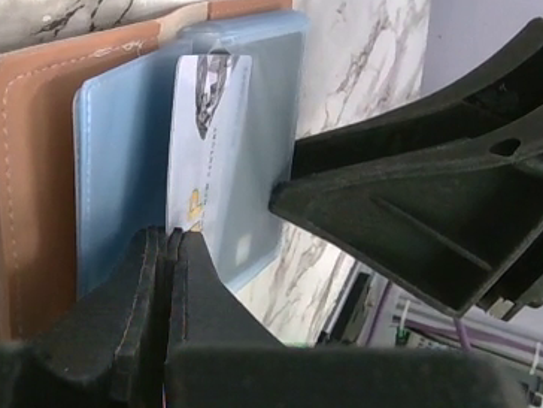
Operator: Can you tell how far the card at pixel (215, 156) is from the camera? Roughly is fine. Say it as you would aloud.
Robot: sixteen centimetres
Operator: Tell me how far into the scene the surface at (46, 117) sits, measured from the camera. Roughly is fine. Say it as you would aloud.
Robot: eleven centimetres
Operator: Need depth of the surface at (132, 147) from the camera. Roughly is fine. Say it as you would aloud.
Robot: thirteen centimetres
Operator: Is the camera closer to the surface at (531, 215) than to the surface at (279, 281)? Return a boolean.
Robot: true
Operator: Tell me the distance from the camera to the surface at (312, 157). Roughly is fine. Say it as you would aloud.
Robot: twenty-four centimetres
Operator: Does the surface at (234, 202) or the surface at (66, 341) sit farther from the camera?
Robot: the surface at (234, 202)
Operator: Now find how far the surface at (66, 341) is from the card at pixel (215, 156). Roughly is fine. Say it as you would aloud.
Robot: nine centimetres
